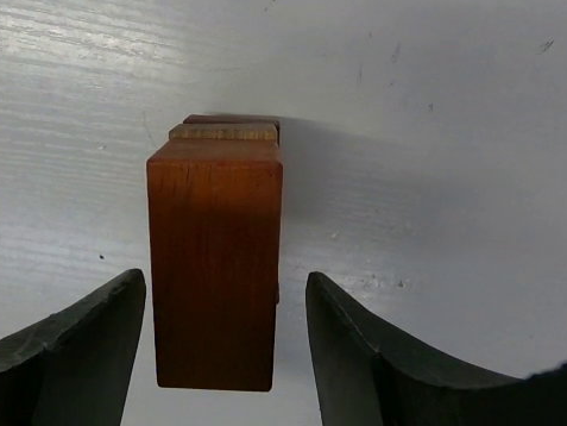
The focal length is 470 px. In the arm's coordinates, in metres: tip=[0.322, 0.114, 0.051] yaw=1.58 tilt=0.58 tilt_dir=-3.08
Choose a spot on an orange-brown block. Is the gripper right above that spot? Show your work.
Orange-brown block: pixel (213, 187)
Spot straight below the gripper: (222, 282)
Error right in the image ≈ 0.001 m
Error up in the image ≈ 0.040 m
Image right, in the arm's axes = (cos(yaw), sin(yaw)) = (cos(1.58), sin(1.58)) = (-0.009, 1.000)
Image up, in the arm's axes = (-sin(yaw), cos(yaw)) = (-1.000, -0.009)
Move = error right × image right + error up × image up = 0.001 × (-0.009, 1.000) + 0.040 × (-1.000, -0.009) = (-0.040, 0.001) m
Target = tip + move = (0.322, 0.114) + (-0.040, 0.001) = (0.282, 0.115) m
Distance to move = √((-0.040)² + 0.001²) = 0.040 m
Lined up (within 0.02 m)? 0.040 ≥ 0.02, so no
